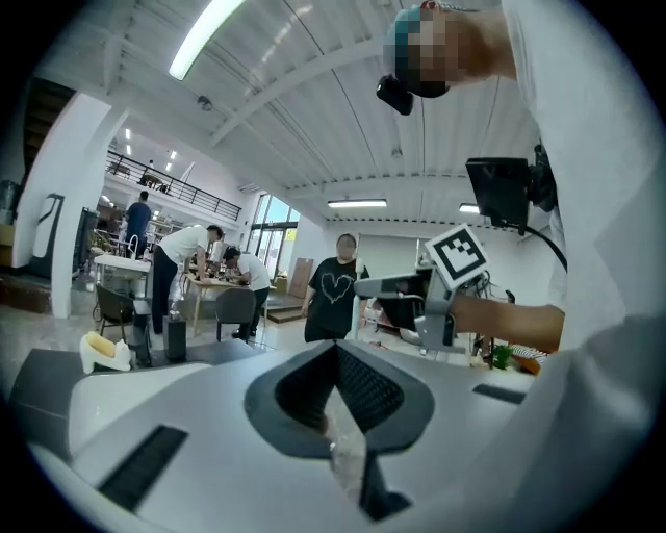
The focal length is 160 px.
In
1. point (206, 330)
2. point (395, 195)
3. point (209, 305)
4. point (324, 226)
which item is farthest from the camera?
point (324, 226)

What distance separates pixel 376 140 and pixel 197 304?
2955mm

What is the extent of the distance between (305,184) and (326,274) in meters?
2.313

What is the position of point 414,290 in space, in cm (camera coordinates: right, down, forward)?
(11.1, 3.4, 19.9)

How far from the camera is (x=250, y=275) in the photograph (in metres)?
1.897

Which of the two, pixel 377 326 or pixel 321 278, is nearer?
pixel 321 278

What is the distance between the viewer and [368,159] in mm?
1956

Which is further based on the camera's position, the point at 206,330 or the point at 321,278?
the point at 206,330

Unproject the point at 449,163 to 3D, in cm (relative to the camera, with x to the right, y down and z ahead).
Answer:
(154.4, -136.8, 160.0)

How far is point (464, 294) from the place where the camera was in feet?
0.563

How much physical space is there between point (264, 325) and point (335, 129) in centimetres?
305.6

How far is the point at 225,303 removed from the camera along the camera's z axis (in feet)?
4.516

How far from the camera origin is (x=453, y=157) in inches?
57.89

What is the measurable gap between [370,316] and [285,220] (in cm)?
373.0

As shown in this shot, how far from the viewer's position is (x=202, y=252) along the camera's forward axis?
1580 mm

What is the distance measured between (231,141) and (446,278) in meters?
2.989

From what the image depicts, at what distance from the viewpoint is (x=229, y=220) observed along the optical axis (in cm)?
456.2

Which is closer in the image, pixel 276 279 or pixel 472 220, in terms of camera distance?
pixel 472 220

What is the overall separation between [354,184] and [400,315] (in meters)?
2.709

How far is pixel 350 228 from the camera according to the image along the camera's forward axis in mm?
4349

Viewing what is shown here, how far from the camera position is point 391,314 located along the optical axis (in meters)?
0.232

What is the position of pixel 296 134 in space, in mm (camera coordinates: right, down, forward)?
(-483, -1696, 1652)

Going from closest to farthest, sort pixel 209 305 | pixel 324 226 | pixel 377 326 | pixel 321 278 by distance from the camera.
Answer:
pixel 321 278 → pixel 209 305 → pixel 377 326 → pixel 324 226
